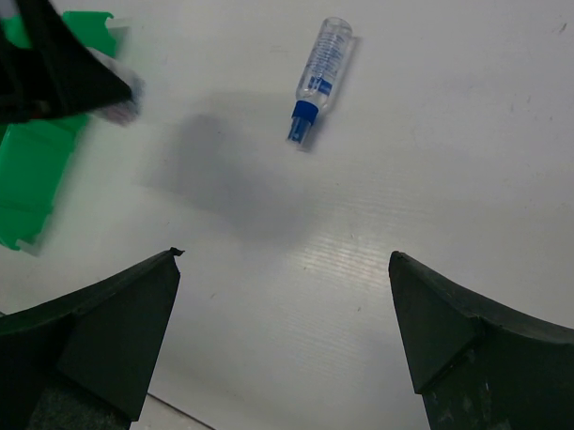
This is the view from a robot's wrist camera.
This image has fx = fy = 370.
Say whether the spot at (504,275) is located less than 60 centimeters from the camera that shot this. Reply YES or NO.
YES
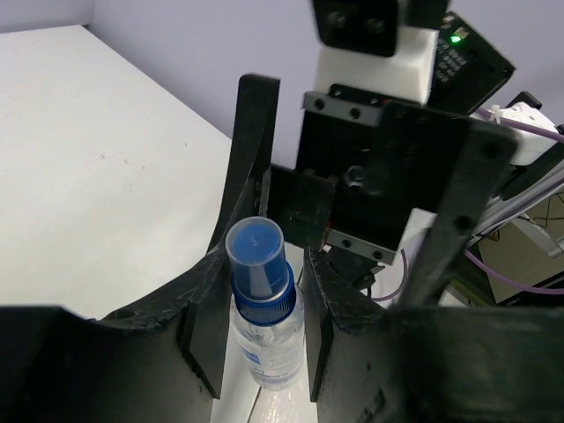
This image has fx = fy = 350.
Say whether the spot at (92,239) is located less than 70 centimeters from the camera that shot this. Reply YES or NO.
YES
